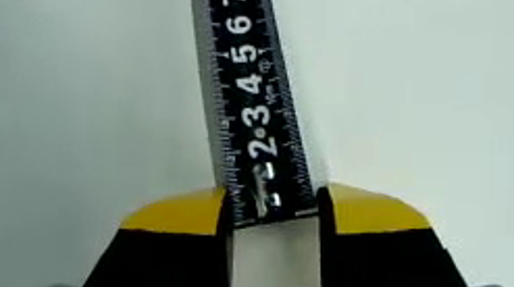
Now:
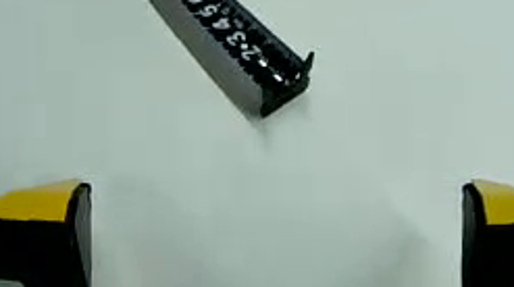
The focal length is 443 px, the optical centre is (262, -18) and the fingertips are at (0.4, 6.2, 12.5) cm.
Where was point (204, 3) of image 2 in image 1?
[239, 12]
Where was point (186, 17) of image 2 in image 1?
[206, 22]
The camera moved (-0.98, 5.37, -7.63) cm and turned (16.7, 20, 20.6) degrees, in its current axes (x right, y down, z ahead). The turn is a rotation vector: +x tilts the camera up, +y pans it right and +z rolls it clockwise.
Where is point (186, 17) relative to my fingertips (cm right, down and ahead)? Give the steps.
Same point in image 1: (206, 22)
Lens distortion: small
With the camera's turn undone = (206, 22) rotated by (-16.7, -20, -20.6) degrees = (73, 224)
Parallax in y = 224 - 17 = 207 px
Pixels from centre = 224 - (-18) = 242 px
Depth = (focal length · move down - pixels from centre · move ahead) / parallax = (443 · 5.37 - 242 · (-7.63)) / 207 = (2378.91 - (-1846.46)) / 207 = 4225.37 / 207 = 20.4 cm
Right of the camera = (x - centre x) · depth / focal length = (186 - 262) · 20.4 / 443 = -3.5 cm
Down from the camera = (y - centre y) · depth / focal length = (17 - (-18)) · 20.4 / 443 = 1.6 cm
Offset = (right, down, depth) - fingertips = (-3.5, 1.6, 20.4) - (0.4, 6.2, 12.5) = (-3.9, -4.6, 7.9) cm
Would closing now pinch that exact spot? no
